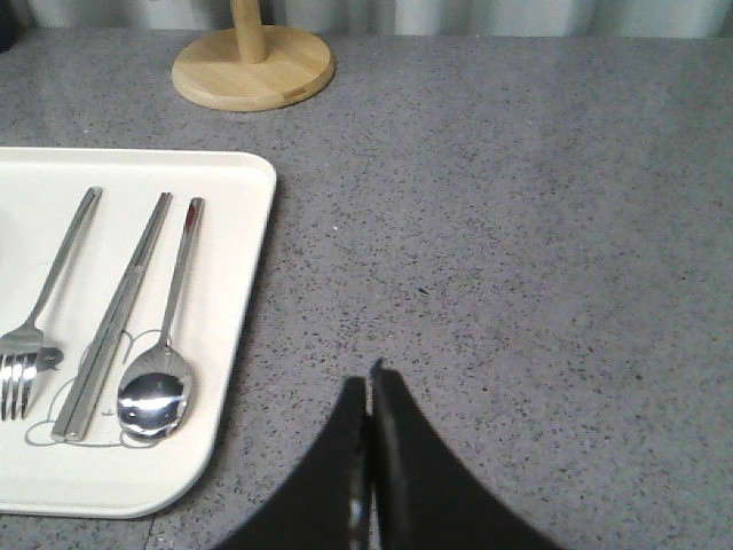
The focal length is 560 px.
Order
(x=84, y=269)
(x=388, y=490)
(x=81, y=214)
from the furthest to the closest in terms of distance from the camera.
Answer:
(x=81, y=214) > (x=84, y=269) > (x=388, y=490)

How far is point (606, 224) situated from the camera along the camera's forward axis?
38.7 cm

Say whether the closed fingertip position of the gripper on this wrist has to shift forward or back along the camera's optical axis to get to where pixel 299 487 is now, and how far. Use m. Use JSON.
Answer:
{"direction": "back", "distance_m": 0.042}

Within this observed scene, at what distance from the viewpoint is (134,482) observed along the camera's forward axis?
0.264 meters

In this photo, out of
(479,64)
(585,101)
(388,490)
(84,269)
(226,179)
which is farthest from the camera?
(479,64)

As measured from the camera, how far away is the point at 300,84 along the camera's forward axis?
0.499 m

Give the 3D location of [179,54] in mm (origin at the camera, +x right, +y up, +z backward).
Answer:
(-181, 205, -561)

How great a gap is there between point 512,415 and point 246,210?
22.3 cm

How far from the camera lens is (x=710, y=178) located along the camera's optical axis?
42.1cm

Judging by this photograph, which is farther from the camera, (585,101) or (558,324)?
(585,101)

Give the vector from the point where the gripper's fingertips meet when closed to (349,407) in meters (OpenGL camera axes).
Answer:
(-0.005, 0.007, 0.019)

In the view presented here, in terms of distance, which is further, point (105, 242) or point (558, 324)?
point (105, 242)

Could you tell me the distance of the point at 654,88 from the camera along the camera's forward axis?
1.671 ft

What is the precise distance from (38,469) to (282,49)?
41.3 centimetres

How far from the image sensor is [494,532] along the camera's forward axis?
2.49 inches

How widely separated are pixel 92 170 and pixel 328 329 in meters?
0.235

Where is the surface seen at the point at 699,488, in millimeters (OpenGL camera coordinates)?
(155, -105, -262)

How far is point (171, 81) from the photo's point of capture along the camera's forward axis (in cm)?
52.4

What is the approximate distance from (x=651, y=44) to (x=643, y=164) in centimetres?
21.2

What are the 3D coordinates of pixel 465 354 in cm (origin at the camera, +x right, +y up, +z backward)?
(5.7, -5.2, -31.4)

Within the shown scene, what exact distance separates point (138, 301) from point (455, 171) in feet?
0.797

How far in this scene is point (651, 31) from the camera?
1.904ft

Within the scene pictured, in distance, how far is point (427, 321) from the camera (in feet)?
1.085

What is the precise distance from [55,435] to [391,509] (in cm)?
26.1

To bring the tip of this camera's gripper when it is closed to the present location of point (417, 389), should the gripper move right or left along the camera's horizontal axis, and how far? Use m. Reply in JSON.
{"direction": "right", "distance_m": 0.026}

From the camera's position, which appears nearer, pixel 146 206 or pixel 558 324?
pixel 558 324

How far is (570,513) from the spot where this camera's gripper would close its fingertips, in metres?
0.184
